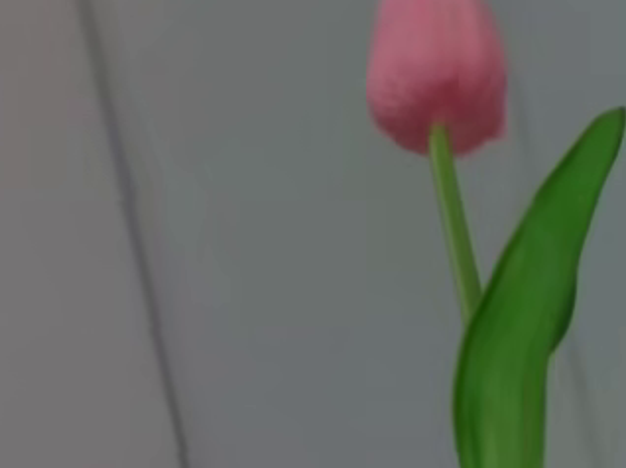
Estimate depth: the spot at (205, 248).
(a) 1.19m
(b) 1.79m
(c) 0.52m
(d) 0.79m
d
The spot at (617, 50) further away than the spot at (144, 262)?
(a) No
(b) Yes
a
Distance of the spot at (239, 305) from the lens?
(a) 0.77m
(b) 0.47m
a
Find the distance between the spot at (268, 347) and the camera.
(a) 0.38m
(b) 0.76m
b
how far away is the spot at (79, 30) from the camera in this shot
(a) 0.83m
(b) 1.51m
a
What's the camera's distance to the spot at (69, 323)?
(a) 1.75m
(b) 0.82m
b
